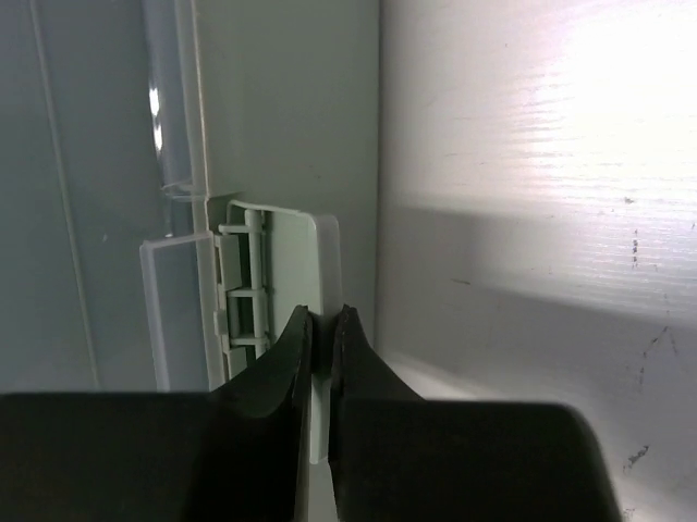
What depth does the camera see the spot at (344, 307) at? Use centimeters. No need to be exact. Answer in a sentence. The distance from the camera to the spot at (344, 307) is 14 centimeters.
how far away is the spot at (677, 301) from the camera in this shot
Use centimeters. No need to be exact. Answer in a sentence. From the lens, the spot at (677, 301) is about 14 centimeters away.
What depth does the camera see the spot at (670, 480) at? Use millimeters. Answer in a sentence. In camera coordinates, the spot at (670, 480) has a depth of 155 millimeters.
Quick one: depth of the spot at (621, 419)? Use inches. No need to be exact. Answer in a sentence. The spot at (621, 419) is at a depth of 6 inches.
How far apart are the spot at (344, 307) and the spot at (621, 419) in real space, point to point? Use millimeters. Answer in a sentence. In the real scene, the spot at (344, 307) and the spot at (621, 419) are separated by 118 millimeters, point to point.
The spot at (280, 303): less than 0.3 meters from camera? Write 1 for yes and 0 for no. 1
